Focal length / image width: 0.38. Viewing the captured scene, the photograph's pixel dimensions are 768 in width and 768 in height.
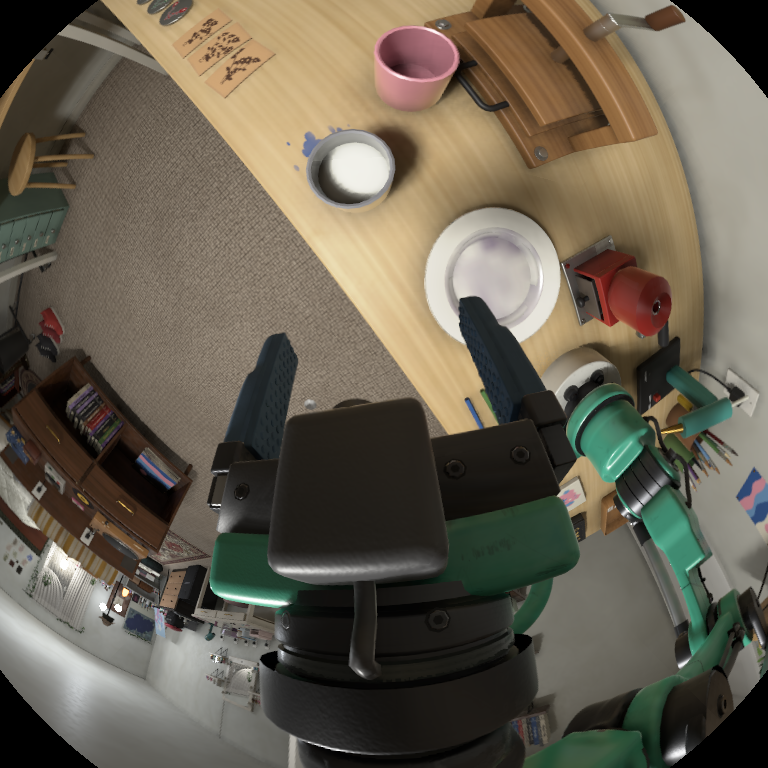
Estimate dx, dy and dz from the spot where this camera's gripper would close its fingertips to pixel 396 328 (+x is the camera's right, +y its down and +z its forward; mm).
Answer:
(20, -43, 216)

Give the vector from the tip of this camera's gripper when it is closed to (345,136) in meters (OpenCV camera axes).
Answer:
(-0.027, -0.179, 0.048)

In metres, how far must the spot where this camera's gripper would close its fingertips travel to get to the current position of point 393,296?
0.211

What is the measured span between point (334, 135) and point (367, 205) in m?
0.069

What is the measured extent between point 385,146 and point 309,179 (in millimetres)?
66

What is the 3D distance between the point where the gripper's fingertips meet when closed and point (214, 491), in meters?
0.090

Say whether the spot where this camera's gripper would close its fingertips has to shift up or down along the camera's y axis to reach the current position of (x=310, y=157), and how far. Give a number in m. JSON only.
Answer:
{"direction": "up", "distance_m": 0.157}

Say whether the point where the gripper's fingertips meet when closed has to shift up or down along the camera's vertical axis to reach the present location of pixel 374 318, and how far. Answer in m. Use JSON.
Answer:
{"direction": "up", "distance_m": 0.053}

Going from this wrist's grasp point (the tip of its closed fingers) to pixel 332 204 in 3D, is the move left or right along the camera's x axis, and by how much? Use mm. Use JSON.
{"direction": "left", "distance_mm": 37}

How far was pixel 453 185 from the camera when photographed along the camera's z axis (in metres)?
0.254

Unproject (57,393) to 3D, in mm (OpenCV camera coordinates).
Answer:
(-2240, 65, 1051)

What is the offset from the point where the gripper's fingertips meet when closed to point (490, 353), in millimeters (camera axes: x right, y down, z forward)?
(39, 14, -36)

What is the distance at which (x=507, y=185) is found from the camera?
25.0 centimetres

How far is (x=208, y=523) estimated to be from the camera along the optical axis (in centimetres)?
211.4

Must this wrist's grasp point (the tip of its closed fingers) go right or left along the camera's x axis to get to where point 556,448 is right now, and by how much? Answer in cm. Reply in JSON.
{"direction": "right", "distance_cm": 4.8}

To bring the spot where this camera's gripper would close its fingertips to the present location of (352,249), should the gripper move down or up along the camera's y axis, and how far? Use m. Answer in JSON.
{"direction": "up", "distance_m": 0.123}

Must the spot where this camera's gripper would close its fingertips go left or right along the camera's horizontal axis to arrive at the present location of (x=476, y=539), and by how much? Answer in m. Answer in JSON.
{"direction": "right", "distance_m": 0.021}

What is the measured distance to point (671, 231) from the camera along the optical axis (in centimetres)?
24.5

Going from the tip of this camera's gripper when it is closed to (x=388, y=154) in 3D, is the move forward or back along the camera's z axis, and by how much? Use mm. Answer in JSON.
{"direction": "forward", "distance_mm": 52}

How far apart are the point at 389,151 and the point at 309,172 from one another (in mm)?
66
